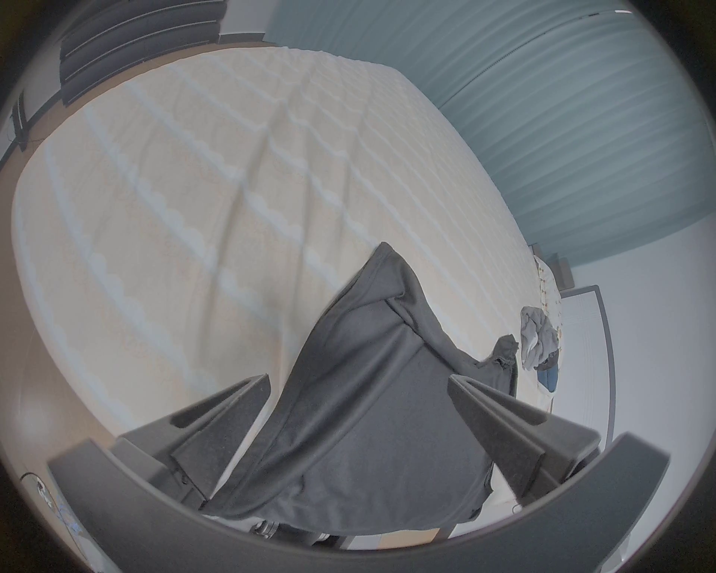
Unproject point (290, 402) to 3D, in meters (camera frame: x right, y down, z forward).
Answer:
(-0.057, 0.100, 0.148)

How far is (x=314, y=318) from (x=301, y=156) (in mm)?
200

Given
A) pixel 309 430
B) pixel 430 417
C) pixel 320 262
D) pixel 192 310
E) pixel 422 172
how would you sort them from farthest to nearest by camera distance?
1. pixel 422 172
2. pixel 430 417
3. pixel 320 262
4. pixel 309 430
5. pixel 192 310

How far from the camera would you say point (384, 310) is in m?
0.222

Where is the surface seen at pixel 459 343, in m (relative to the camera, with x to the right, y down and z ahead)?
(0.176, 0.097, 0.299)

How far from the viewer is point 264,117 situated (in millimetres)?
196

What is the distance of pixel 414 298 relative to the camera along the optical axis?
24.8 cm

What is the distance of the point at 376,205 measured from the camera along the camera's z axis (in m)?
0.266

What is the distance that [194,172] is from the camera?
0.140 m

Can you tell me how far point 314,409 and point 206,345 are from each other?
108 millimetres

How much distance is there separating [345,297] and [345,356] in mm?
59

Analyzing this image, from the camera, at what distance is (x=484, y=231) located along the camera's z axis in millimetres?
502

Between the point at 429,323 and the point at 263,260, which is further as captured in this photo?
the point at 429,323

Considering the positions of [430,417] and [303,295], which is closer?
[303,295]

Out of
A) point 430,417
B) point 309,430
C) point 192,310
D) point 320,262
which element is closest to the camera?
point 192,310

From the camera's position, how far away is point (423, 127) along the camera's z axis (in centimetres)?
49.2

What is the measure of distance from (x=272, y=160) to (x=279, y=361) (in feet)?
0.714

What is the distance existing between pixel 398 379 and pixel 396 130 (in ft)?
1.667

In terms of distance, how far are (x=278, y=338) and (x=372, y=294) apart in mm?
110

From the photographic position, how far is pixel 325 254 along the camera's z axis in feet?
0.669

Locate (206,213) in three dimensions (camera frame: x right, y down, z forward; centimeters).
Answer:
(-13.7, -6.6, 14.3)

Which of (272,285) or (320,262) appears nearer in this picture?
(272,285)

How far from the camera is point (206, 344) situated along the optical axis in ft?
0.414
